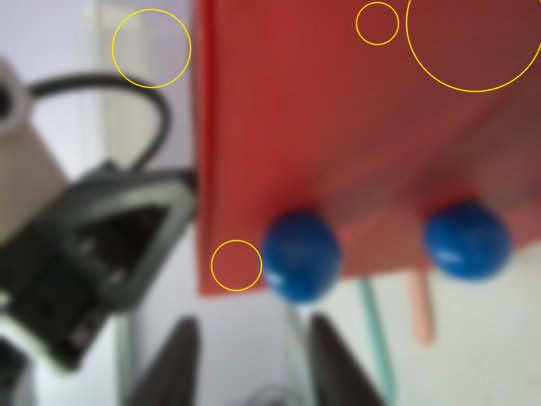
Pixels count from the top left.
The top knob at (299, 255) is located 2.8 cm from the end effector's fingertips.
